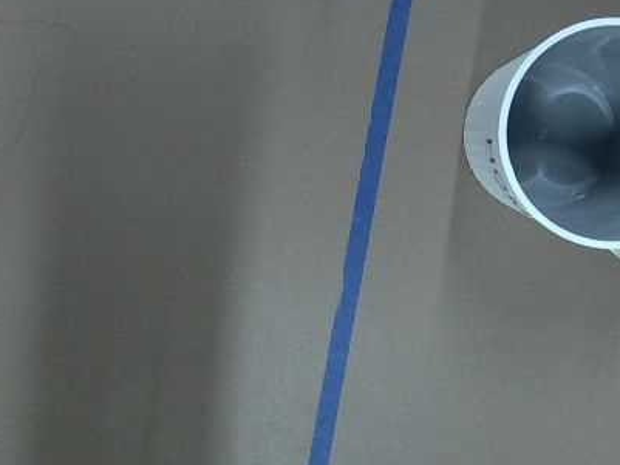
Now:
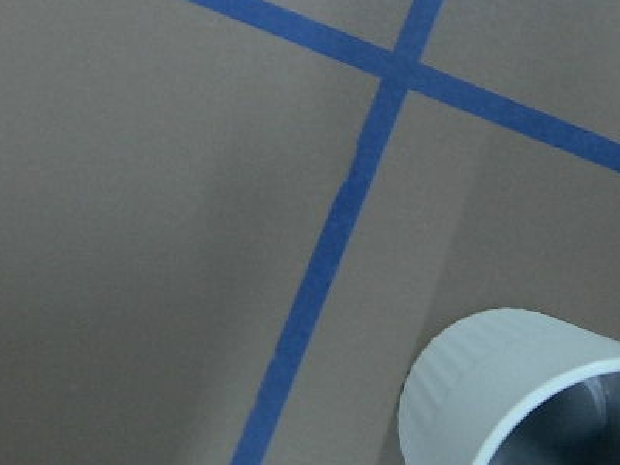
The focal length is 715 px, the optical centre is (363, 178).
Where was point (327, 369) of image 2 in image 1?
[409, 124]
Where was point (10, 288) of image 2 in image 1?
[184, 106]
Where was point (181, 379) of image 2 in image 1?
[311, 147]
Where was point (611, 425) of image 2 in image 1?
[618, 124]
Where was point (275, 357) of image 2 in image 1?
[372, 122]
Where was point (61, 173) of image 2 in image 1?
[200, 22]
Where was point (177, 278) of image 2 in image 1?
[293, 80]
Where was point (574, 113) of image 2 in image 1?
out of view
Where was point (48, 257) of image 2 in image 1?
[205, 81]
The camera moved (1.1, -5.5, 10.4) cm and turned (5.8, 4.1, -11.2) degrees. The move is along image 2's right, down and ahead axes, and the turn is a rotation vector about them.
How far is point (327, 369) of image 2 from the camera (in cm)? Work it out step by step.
Match in image 1: (409, 124)
Lens distortion: small
Corrected for the turn = (409, 124) rotated by (-5.8, -4.1, 11.2) degrees = (361, 201)
Parallax in y = 201 - 369 = -168 px
Pixels from centre = 201 - 178 = 23 px
Depth = (focal length * move down - pixels from centre * move ahead) / parallax = (715 * (-5.5) - 23 * 10.4) / (-168) = (-3932.5 - 239.2) / (-168) = -4171.7 / (-168) = 24.8 cm
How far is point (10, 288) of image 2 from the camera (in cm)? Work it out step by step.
Match in image 1: (184, 106)
Lens distortion: small
Corrected for the turn = (184, 106) rotated by (-5.8, -4.1, 11.2) degrees = (141, 139)
Parallax in y = 139 - 288 = -149 px
Pixels from centre = 139 - 178 = -39 px
Depth = (focal length * move down - pixels from centre * move ahead) / parallax = (715 * (-5.5) - (-39) * 10.4) / (-149) = (-3932.5 - (-405.6)) / (-149) = -3526.9 / (-149) = 23.7 cm
